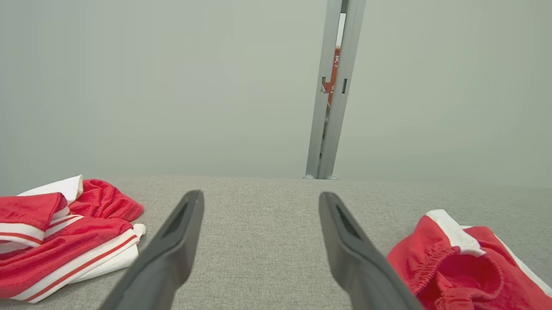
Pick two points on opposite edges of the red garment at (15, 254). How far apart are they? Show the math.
Actual size ≈ 9.4 cm
Edge pixels: (3, 197), (25, 300)
Apparent size = sqrt((25 - 3)^2 + (300 - 197)^2) = 105 px
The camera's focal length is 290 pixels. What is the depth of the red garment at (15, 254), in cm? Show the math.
Distance from the camera = focal length * actual size / apparent size = 290 * 9.4 / 105 = 26.0 cm
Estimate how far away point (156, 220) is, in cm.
35.1
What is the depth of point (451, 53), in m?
0.651
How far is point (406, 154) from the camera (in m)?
0.765
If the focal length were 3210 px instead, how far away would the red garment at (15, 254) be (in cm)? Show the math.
Distance from the camera = focal length * actual size / apparent size = 3210 * 9.4 / 105 = 287.4 cm
